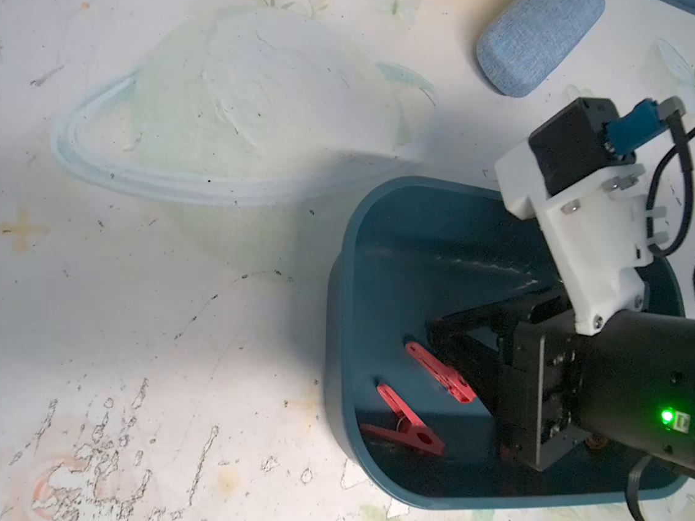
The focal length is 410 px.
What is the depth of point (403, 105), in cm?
32.2
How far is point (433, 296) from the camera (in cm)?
29.4
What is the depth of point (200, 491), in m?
0.230
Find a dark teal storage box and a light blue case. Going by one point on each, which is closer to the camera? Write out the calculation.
Dark teal storage box: at (436, 255), depth ≈ 29.8 cm
Light blue case: at (538, 30), depth ≈ 33.1 cm
Comparison: 29.8 < 33.1
Closer to the camera: dark teal storage box
